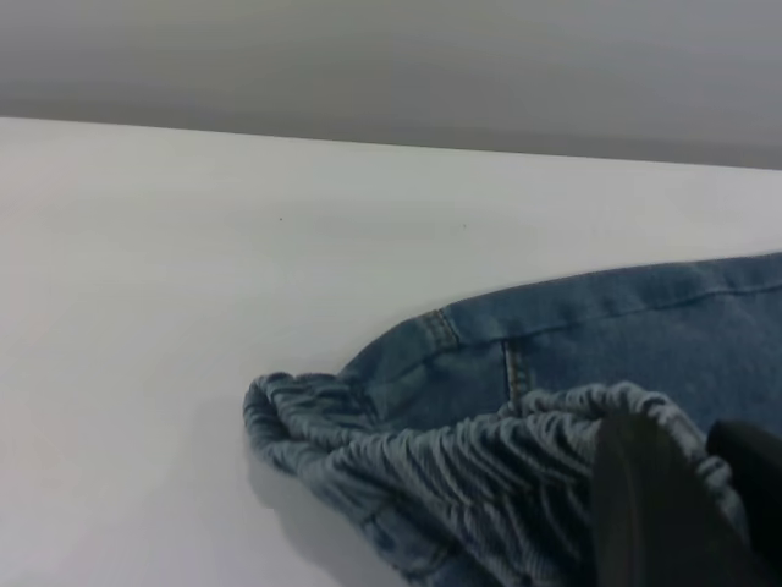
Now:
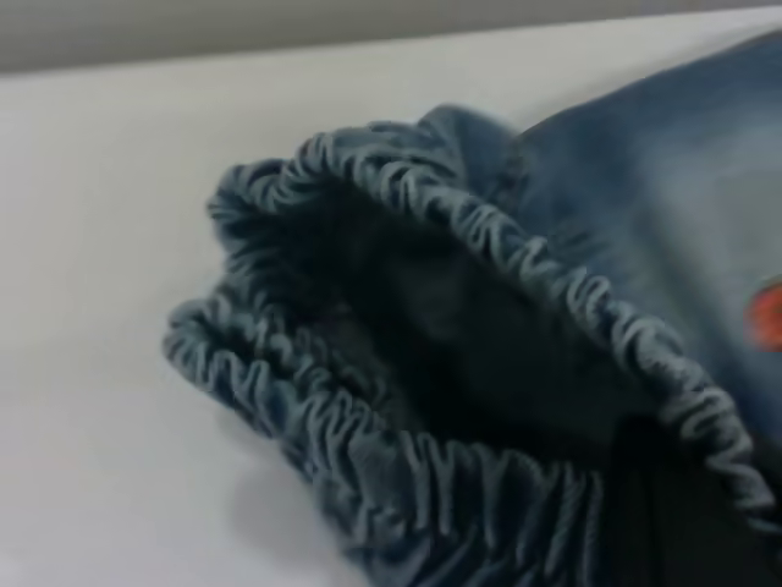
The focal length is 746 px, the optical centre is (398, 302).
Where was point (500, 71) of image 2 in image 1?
[690, 194]
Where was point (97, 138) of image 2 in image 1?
[355, 195]
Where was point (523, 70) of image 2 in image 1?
[711, 196]
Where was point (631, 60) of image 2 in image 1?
out of view
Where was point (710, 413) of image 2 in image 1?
on the gripper
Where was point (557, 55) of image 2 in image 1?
[741, 189]
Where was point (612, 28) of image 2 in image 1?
out of view
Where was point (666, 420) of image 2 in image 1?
on the gripper
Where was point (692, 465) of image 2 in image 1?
on the gripper
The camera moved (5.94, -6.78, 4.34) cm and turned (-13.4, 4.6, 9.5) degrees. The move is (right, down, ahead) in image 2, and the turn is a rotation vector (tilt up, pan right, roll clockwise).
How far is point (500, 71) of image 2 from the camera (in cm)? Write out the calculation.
Match in image 1: (690, 194)
Lens distortion: small
Corrected for the turn = (690, 194) rotated by (13.4, -4.6, -9.5) degrees = (604, -33)
Disparity in x = 604 - 500 = 104 px
Pixels from centre = 604 - 398 = 206 px
Depth = (focal length * move right - pixels from centre * move ahead) / disparity = (746 * 5.94 - 206 * 4.34) / 104 = (4431.24 - 894.04) / 104 = 3537.2 / 104 = 34.0 cm
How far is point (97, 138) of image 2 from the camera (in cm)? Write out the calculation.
Match in image 1: (355, 195)
Lens distortion: small
Corrected for the turn = (355, 195) rotated by (13.4, -4.6, -9.5) degrees = (256, 21)
Disparity in x = 256 - 97 = 159 px
Pixels from centre = 256 - 398 = -142 px
Depth = (focal length * move right - pixels from centre * move ahead) / disparity = (746 * 5.94 - (-142) * 4.34) / 159 = (4431.24 - (-616.28)) / 159 = 5047.52 / 159 = 31.7 cm
